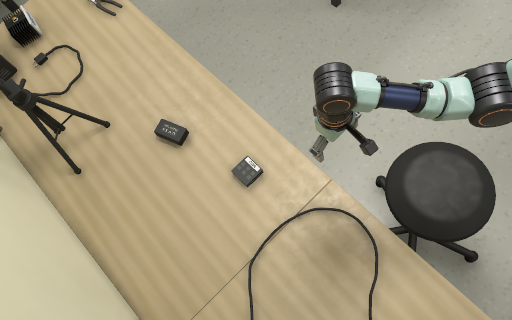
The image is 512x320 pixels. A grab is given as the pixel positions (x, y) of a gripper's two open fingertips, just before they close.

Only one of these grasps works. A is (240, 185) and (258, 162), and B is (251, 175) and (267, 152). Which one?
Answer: A

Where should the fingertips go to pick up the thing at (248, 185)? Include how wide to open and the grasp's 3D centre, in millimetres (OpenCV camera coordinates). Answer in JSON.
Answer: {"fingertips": [[237, 182], [258, 162]], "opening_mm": 90, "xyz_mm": [-25, 38, 1382]}

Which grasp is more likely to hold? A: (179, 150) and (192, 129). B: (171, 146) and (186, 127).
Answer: B

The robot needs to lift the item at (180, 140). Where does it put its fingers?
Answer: [[167, 143], [178, 124]]

